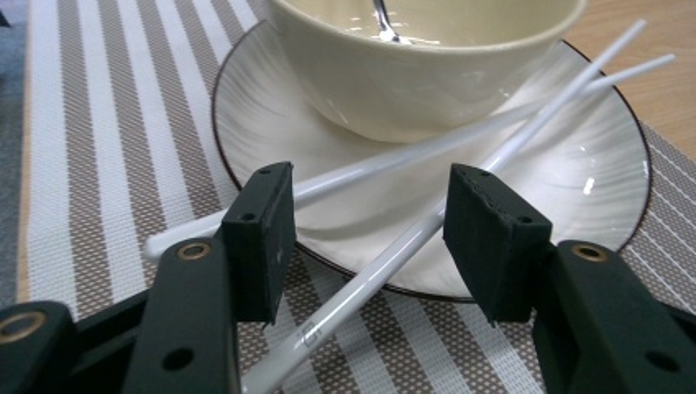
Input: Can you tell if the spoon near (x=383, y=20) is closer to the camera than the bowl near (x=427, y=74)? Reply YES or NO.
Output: NO
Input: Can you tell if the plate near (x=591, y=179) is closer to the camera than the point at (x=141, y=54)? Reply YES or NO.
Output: YES
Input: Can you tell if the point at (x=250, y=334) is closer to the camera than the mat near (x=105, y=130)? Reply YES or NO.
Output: YES
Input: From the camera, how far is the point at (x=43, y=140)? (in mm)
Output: 163 mm
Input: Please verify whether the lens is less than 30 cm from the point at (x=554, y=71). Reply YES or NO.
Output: YES
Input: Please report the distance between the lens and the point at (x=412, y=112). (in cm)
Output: 12.3 cm
